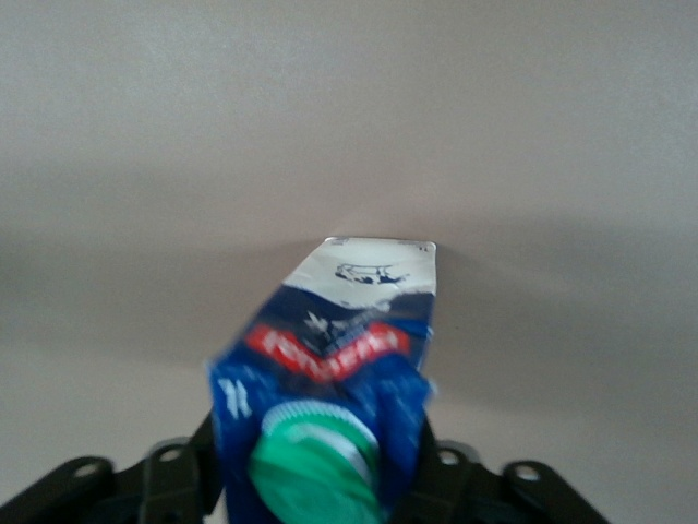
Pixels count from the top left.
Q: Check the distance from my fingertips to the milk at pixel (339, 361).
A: 45 mm
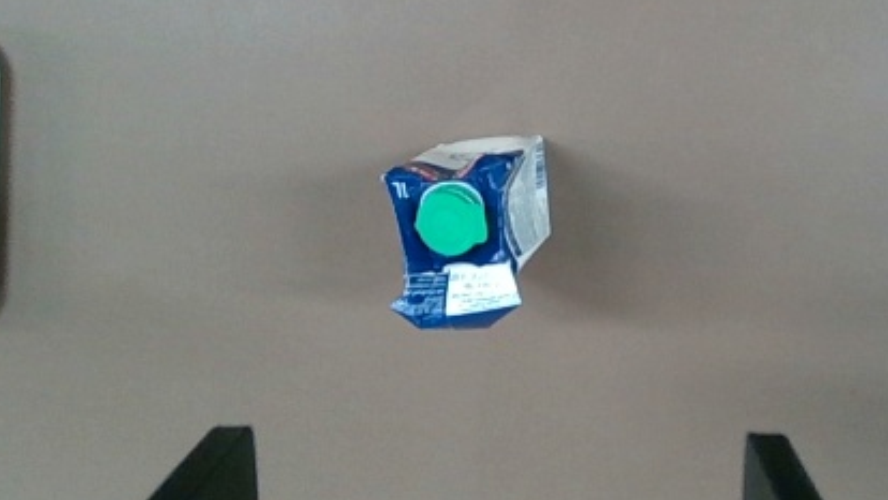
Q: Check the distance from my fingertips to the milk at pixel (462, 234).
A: 223 mm
